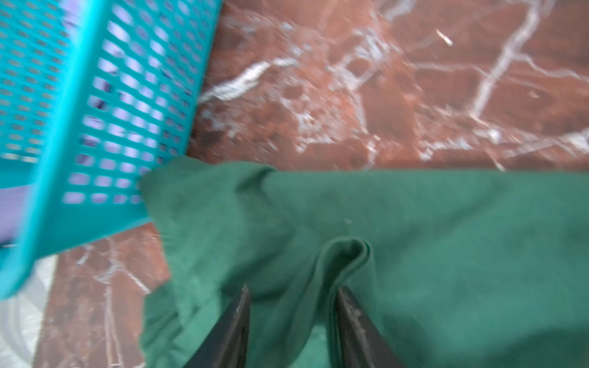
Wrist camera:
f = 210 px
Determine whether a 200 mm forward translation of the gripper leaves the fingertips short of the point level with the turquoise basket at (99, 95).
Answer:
No
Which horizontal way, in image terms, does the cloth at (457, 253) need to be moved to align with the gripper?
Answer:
Left
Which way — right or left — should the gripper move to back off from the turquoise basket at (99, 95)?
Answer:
Right
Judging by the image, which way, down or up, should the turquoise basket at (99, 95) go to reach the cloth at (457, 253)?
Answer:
Down
